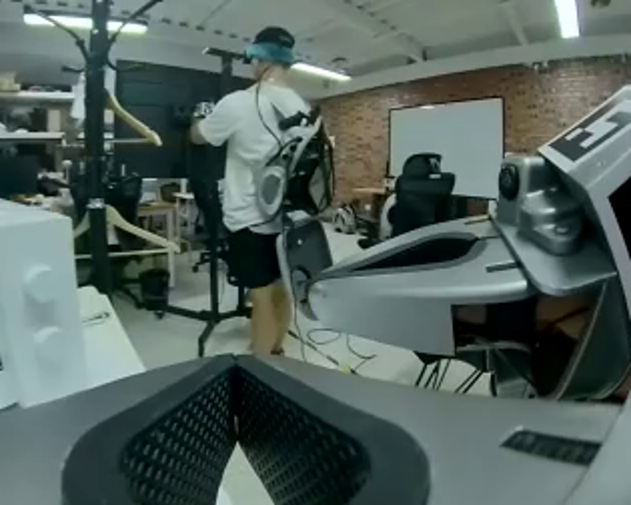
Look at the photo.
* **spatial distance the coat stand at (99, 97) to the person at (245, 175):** 67 cm
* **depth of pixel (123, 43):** 244 cm
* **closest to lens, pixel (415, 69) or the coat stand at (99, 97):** the coat stand at (99, 97)
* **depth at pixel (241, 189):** 118 cm
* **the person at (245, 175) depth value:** 117 cm
